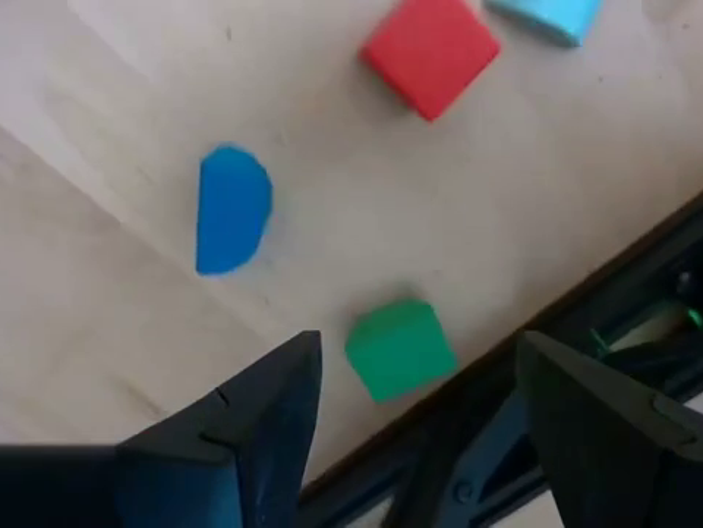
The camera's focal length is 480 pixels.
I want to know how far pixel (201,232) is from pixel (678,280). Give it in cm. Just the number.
17.7
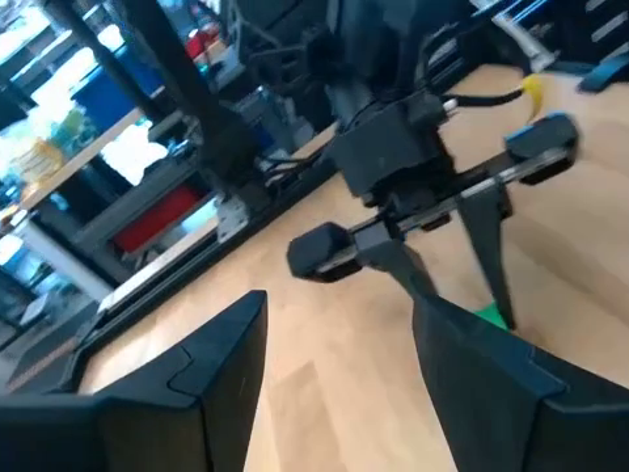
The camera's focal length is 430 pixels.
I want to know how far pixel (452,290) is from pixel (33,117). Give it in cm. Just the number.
230.1
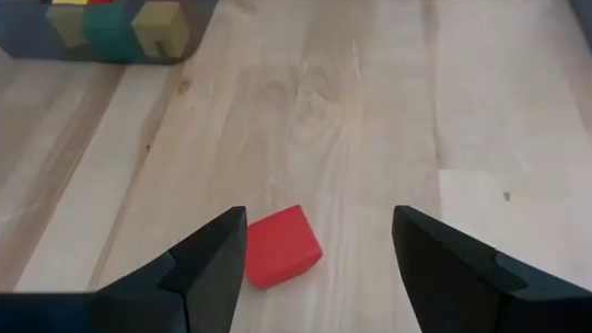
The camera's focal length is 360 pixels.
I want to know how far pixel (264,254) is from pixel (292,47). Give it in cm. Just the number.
17.6
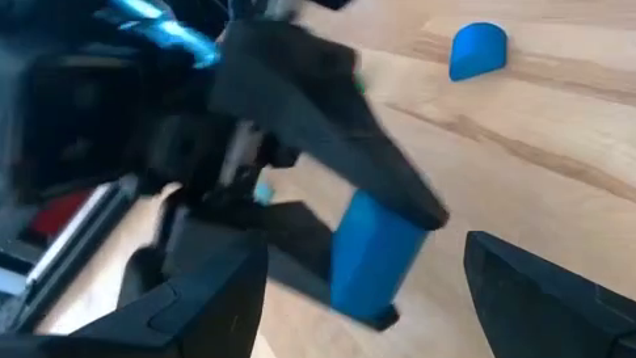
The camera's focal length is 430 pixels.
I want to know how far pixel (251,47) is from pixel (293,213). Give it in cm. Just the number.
7.3
